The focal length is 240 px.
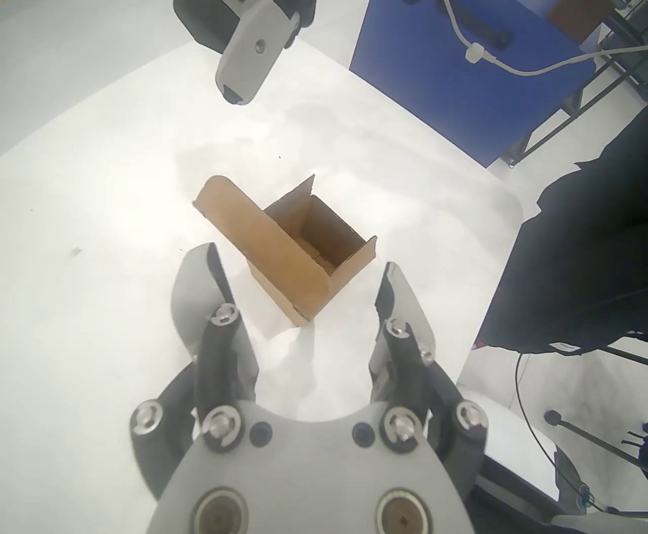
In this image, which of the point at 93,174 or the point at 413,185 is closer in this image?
the point at 93,174

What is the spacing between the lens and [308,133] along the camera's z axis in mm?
342

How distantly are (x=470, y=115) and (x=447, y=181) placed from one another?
0.746 ft

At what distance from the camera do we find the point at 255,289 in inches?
10.36

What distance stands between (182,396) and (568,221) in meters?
0.667

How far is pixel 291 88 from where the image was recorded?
36.5 cm

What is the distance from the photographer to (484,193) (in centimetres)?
36.9

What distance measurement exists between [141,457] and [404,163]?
0.405 m

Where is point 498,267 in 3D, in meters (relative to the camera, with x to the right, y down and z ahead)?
(0.257, 0.001, 0.331)

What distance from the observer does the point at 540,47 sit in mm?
335

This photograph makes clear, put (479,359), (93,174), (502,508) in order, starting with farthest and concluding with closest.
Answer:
(479,359) > (502,508) > (93,174)

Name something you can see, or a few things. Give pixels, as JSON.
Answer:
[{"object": "carton", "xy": [305, 254]}]

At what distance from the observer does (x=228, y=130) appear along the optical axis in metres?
0.321

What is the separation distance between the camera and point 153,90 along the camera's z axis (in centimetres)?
32.2

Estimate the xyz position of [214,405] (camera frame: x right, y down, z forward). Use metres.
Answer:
(-0.028, 0.038, 0.065)

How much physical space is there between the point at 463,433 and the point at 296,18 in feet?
0.604

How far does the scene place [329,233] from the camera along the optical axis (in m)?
0.237

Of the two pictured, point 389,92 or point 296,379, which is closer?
point 296,379
